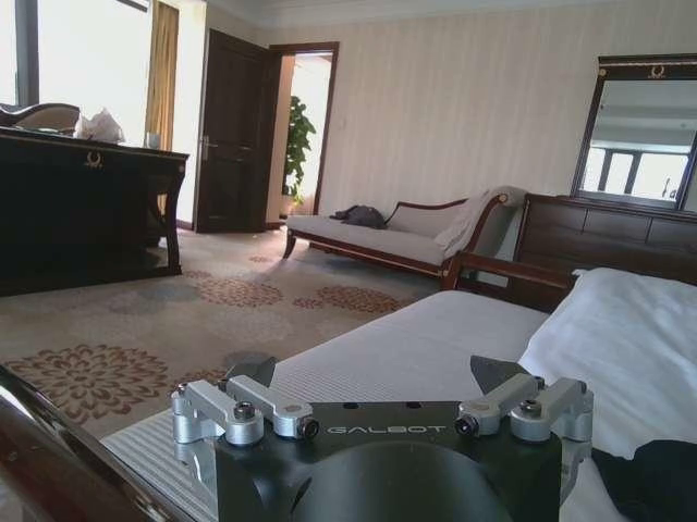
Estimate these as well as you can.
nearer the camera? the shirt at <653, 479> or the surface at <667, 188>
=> shirt at <653, 479>
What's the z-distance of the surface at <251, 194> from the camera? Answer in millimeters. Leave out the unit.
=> 4943
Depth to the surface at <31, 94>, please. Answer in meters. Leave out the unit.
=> 3.730
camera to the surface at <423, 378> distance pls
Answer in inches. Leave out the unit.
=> 34.4
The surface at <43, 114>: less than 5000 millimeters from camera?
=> yes
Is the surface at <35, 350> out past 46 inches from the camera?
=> yes
